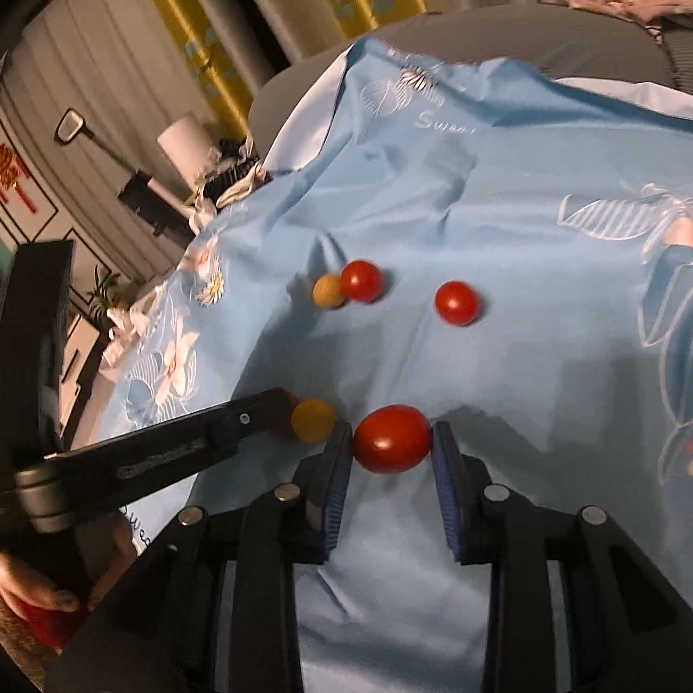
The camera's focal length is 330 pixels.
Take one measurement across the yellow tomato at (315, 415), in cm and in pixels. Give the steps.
True size ≈ 2.7 cm
Edges: (302, 441), (323, 400)
Apparent size = √((323 − 302)² + (441 − 400)²) = 46 px
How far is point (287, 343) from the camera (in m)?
0.222
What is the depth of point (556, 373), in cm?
16.0
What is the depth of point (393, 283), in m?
0.241
